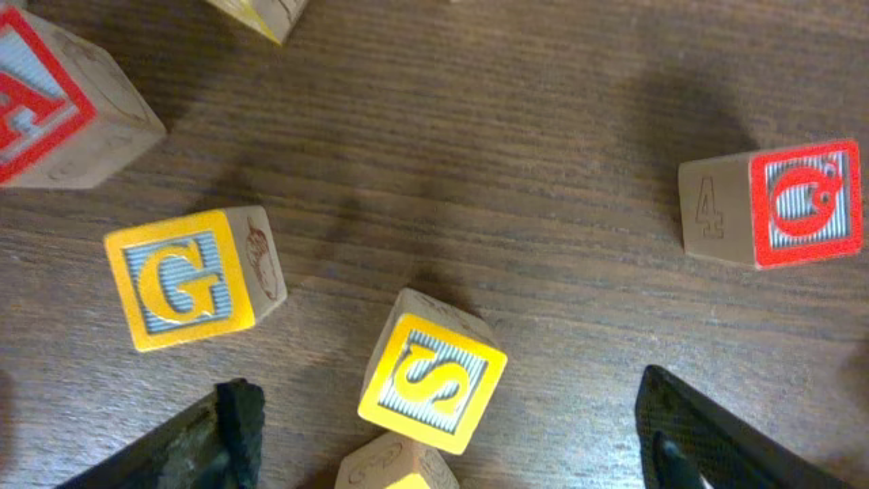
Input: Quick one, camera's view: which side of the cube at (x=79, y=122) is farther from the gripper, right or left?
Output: left
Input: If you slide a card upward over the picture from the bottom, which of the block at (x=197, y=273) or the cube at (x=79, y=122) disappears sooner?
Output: the block
